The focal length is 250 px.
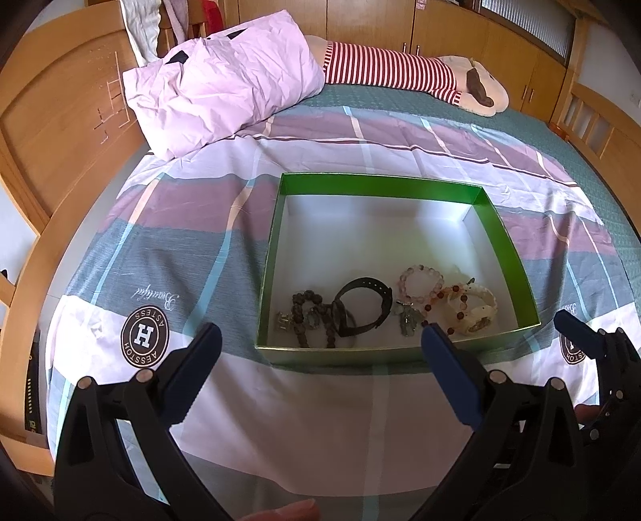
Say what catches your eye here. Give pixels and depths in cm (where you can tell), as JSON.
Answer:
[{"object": "green box", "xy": [503, 237], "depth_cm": 23.9}, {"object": "red-amber bead string", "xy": [453, 309]}, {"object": "striped plush toy", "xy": [401, 72], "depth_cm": 68.9}, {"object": "black watch", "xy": [367, 305], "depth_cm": 26.1}, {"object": "white watch", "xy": [479, 313], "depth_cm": 21.1}, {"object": "pink bead bracelet", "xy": [421, 281]}]

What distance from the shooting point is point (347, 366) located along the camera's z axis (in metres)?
0.22

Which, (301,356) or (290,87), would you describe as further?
(290,87)

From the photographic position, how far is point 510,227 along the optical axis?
334 mm

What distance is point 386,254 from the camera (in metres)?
0.30

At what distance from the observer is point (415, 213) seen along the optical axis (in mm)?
324

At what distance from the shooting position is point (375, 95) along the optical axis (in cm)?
67.8

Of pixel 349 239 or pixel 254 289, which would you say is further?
pixel 349 239

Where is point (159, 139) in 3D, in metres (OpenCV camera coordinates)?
(-0.337, -0.243, 0.395)

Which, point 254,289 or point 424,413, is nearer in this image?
point 424,413

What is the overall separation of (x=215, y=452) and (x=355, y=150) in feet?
1.68

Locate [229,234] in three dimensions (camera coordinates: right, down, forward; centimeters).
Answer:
(-12.2, -2.8, 31.6)

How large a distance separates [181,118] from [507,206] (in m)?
0.69

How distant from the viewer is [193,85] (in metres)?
0.40

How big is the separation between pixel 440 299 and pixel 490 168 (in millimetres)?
406

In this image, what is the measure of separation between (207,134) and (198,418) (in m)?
0.51

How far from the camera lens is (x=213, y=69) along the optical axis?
38.3cm

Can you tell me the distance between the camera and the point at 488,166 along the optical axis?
0.45 m
